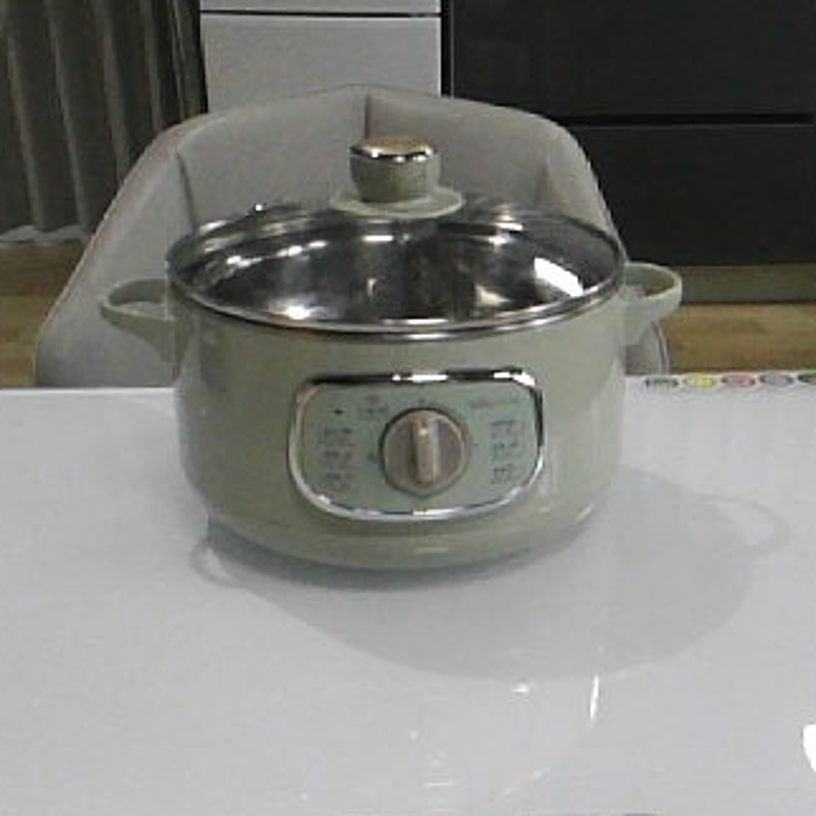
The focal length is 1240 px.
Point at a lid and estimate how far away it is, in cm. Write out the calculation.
Location: (406, 257)
Edge pixels: (183, 239), (614, 239)
Size in the image = 614 − 183 = 431 px
Actual size ≈ 23.3 cm
Depth = focal length × actual size / size in the image = 1240 × 23.3 / 431 = 67.0 cm
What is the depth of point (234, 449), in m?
0.613
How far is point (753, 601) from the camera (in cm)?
63.7
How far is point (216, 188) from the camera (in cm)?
99.7
